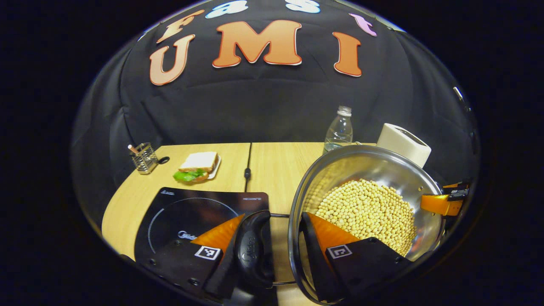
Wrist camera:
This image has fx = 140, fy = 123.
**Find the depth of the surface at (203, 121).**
about 52.8 cm

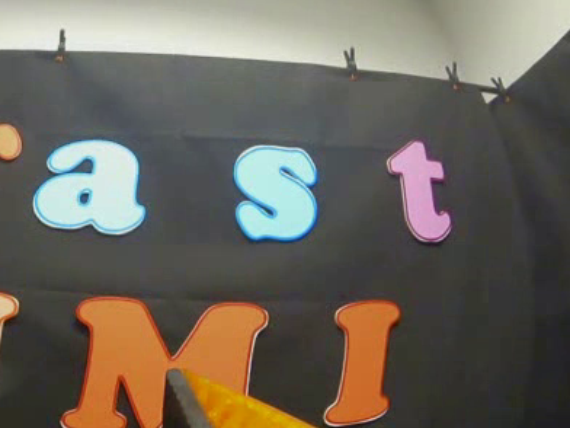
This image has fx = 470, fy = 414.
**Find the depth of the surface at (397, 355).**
about 84.8 cm

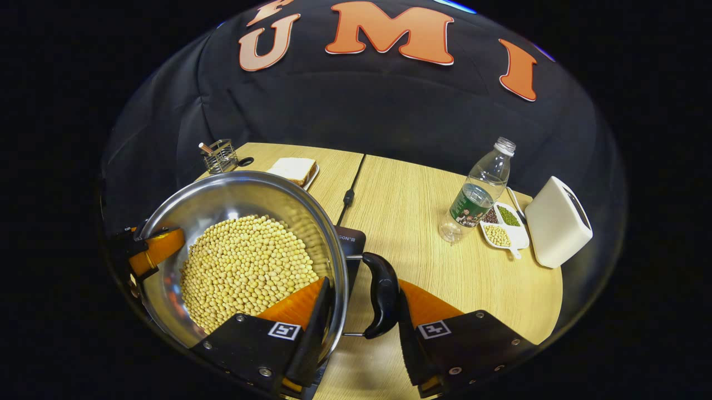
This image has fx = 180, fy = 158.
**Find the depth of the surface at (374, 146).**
about 55.9 cm

